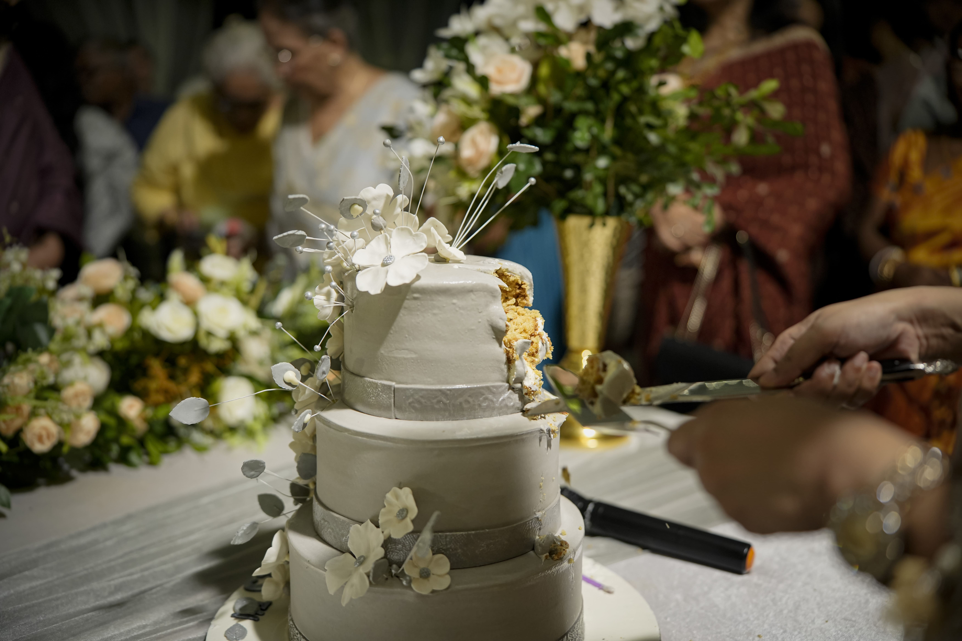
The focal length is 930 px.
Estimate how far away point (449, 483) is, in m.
0.759
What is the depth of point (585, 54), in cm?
115.4
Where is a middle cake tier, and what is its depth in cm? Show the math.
Pixel: (441, 478)
Edges: (317, 466), (558, 489)
Apparent size = √((558 − 317)² + (489 − 466)²) = 242 px
Actual size ≈ 20.0 cm
Depth = focal length × actual size / apparent size = 930 × 20.0 / 242 = 76.9 cm
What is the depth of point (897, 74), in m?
1.812
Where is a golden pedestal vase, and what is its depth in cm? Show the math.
Pixel: (588, 301)
Edges: (580, 445), (592, 216)
Apparent size = √((592 − 580)² + (445 − 216)²) = 229 px
Actual size ≈ 31.4 cm
Depth = focal length × actual size / apparent size = 930 × 31.4 / 229 = 127.5 cm
